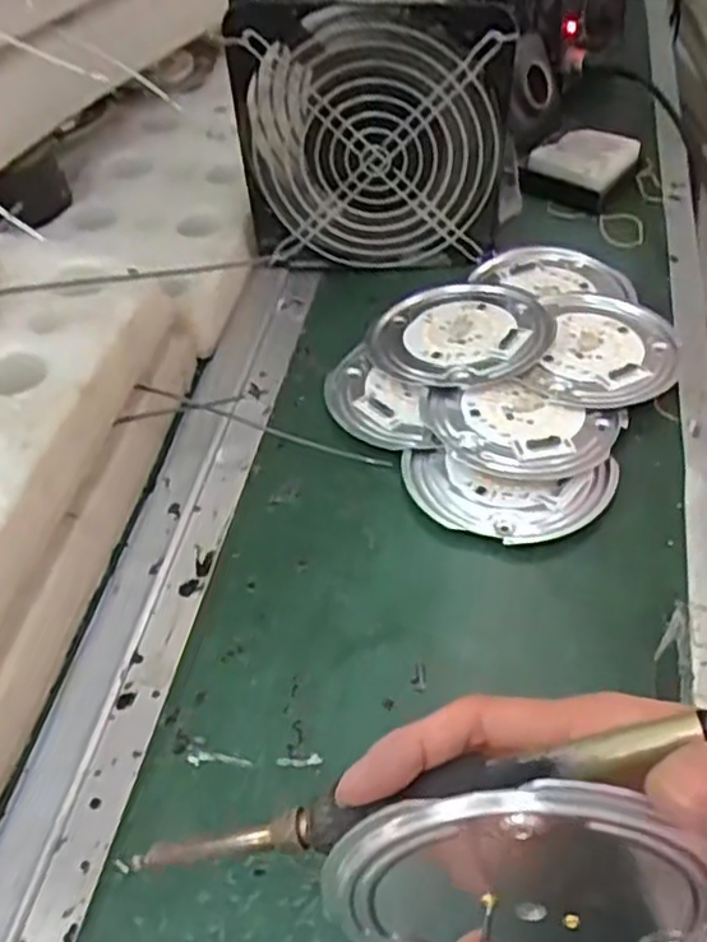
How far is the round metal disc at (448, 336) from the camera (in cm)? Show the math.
Endpoints: (368, 352), (553, 321)
True size ≈ 10.8 cm
Size in the image = √((553 - 368)² + (352 - 321)²) = 188 px
Focal length ≈ 780 px
Distance from the camera = focal length · true size / size in the image = 780 · 10.8 / 188 = 44.8 cm
